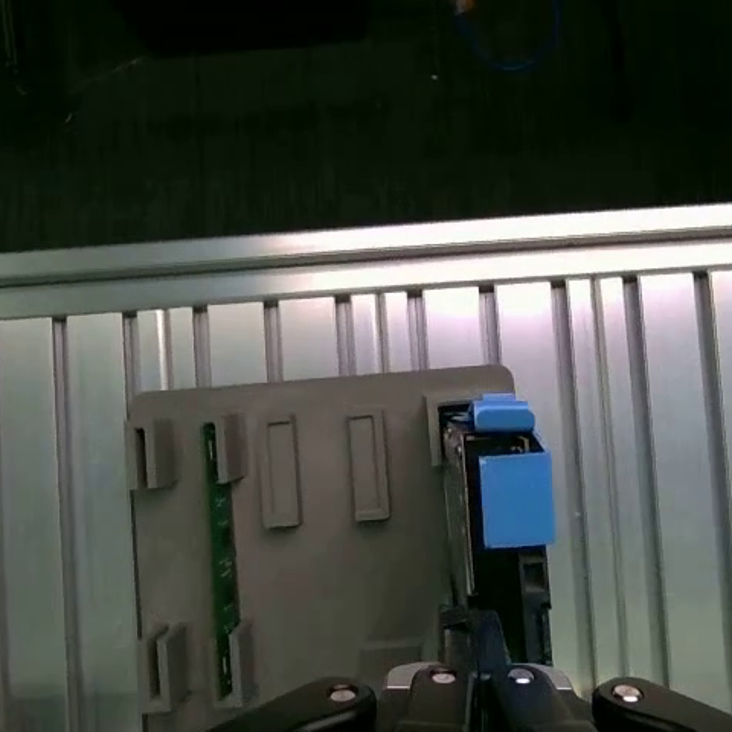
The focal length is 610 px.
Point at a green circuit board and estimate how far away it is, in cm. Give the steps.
Position in the image: (218, 491)
Endpoints: (213, 424), (231, 691)
Apparent span = √((231 - 213)² + (691 - 424)²) = 268 px
Actual span ≈ 13.4 cm
Depth = focal length × actual span / apparent span = 610 × 13.4 / 268 = 30.5 cm
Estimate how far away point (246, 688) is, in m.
0.301
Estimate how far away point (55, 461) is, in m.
0.327
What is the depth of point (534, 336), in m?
0.332
